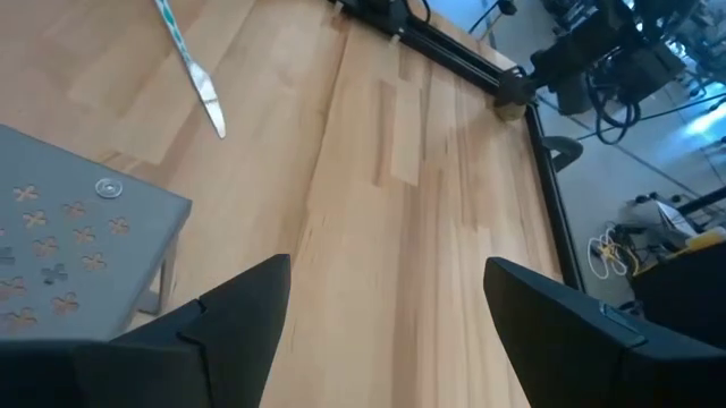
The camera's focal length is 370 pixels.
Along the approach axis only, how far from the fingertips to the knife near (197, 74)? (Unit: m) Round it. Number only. 0.32
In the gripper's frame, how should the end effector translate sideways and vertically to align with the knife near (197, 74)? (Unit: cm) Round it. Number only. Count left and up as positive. [19, 5]
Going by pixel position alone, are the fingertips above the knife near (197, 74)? no
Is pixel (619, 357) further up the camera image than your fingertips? no
